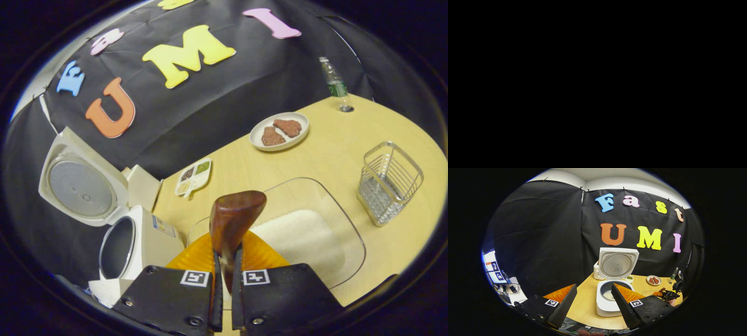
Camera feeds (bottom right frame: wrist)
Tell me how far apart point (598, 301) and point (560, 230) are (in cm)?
76.1

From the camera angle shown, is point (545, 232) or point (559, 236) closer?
point (545, 232)

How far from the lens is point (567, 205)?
0.633 metres

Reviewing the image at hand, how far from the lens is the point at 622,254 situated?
38.0 centimetres

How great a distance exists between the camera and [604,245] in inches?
35.25

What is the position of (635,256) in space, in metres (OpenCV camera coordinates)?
(0.214, 0.020, 0.377)

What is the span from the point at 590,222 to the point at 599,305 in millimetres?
931

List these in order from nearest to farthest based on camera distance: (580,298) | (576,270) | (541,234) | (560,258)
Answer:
(580,298) < (541,234) < (560,258) < (576,270)

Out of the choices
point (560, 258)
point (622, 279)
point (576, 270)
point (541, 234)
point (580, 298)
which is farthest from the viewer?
point (576, 270)

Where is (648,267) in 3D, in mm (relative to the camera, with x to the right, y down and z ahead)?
(645, 209, 756)

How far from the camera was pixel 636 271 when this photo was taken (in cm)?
81.3

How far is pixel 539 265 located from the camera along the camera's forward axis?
547 mm

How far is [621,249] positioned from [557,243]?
619 mm

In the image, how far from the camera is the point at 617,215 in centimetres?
76.7

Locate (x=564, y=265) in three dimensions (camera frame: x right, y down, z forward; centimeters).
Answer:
(-37.5, 16.8, 79.3)

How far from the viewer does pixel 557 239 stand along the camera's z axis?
2.186 feet

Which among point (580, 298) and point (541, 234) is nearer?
point (580, 298)

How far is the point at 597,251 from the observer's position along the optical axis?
933 mm

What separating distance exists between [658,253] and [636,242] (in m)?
0.331

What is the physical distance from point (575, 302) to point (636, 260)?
50.1 cm

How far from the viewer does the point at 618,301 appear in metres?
0.093

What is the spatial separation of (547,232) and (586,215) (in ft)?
1.806

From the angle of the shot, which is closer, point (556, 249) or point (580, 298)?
point (580, 298)
